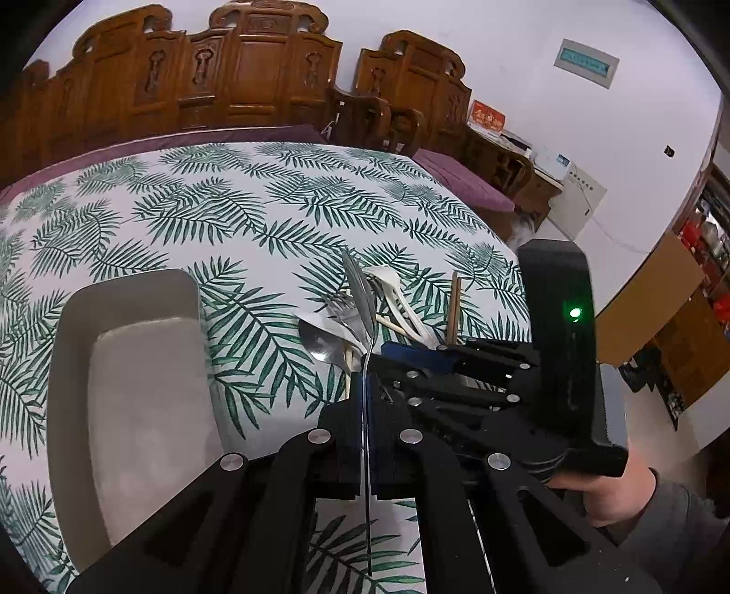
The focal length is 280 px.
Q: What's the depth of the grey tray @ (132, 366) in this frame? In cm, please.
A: 16.1 cm
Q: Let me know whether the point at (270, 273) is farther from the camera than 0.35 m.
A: No
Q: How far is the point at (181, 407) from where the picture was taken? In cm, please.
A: 15.9 cm
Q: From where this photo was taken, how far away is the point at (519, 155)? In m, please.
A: 1.054 m
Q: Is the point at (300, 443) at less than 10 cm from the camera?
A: Yes
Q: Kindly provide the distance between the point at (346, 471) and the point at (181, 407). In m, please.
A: 0.155 m
